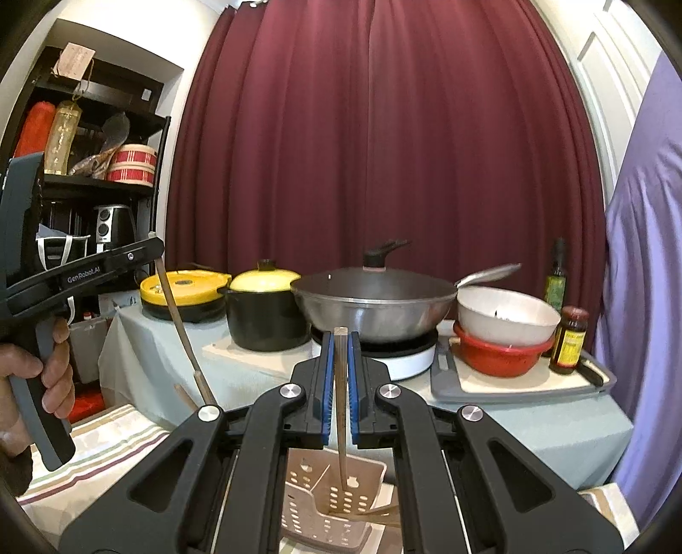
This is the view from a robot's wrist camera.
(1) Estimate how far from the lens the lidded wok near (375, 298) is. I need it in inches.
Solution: 14.9 inches
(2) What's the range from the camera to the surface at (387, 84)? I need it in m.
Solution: 0.740 metres
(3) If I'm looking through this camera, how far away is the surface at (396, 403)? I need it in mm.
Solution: 73 millimetres
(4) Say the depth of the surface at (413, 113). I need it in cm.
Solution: 72.8 centimetres
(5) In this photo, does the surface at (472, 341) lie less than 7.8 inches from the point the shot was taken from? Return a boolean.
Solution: false
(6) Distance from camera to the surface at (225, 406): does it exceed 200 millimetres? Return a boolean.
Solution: true
